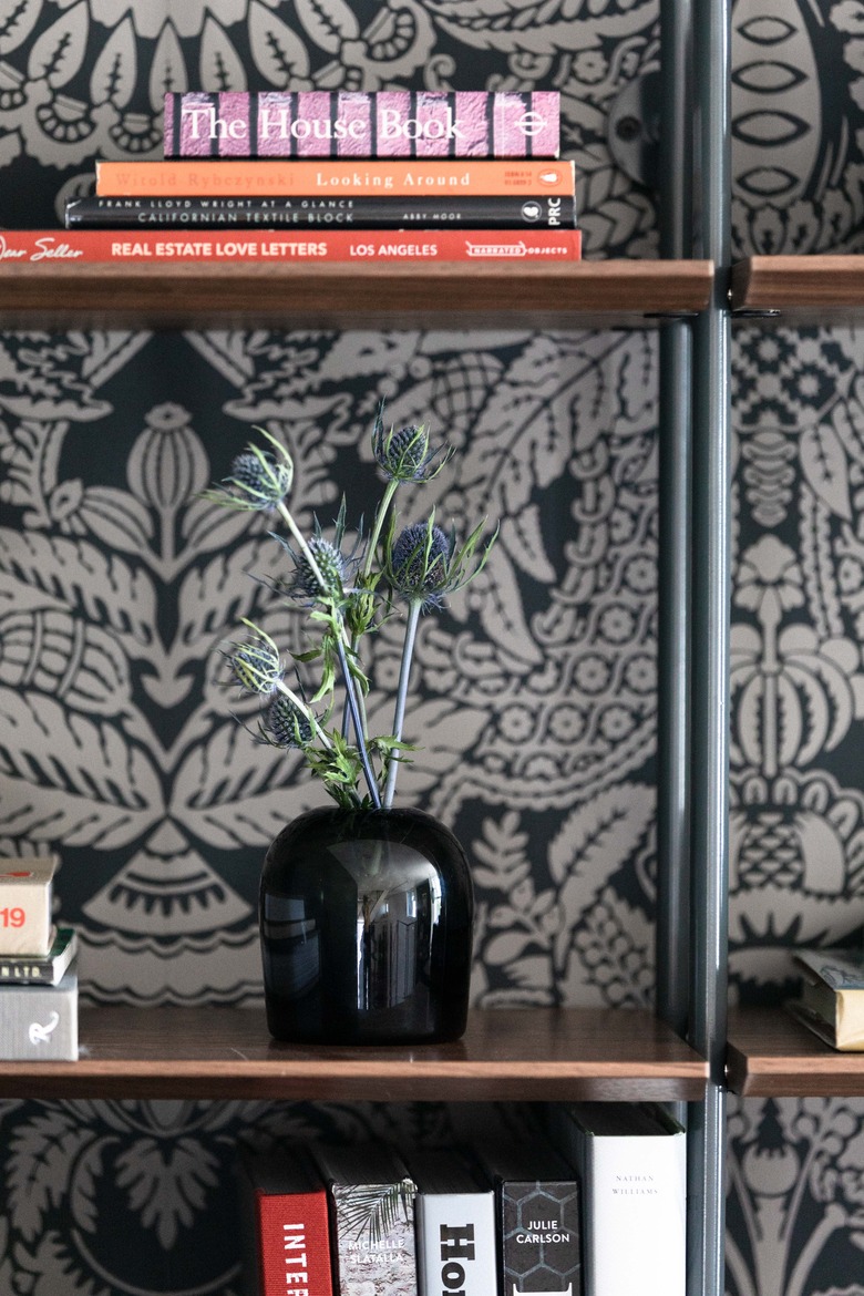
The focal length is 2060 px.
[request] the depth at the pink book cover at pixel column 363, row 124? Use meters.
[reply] Approximately 0.858 m
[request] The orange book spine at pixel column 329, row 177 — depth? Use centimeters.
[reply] Approximately 85.4 cm
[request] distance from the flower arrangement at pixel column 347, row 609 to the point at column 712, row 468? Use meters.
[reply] Approximately 0.173 m
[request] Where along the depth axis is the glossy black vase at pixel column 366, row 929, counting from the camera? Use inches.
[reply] Approximately 33.2 in
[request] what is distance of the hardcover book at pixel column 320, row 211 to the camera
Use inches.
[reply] Approximately 33.5 in
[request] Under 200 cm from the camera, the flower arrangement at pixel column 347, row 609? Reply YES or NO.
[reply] YES
